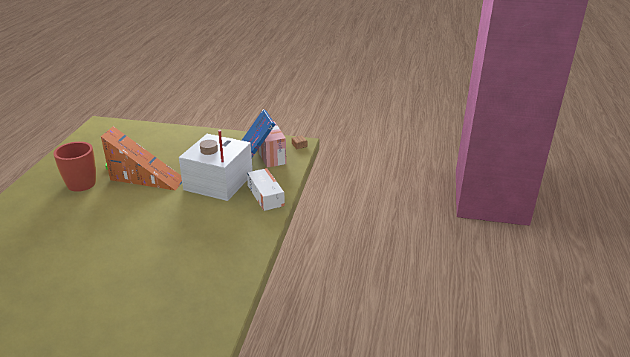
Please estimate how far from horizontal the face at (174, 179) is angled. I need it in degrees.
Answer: 35
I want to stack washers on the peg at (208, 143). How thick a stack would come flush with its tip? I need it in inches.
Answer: 0.6
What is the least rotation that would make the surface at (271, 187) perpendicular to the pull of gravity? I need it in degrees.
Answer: 0
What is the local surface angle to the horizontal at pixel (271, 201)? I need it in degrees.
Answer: 90
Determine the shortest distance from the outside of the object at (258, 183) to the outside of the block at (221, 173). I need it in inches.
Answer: 0.5
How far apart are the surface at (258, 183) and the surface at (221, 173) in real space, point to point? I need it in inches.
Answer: 2.9
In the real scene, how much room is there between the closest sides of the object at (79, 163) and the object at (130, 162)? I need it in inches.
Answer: 0.8
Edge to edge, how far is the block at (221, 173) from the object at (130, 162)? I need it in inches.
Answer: 0.5
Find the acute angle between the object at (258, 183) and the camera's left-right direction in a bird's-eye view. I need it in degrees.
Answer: 66
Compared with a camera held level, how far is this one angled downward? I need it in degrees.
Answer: 32
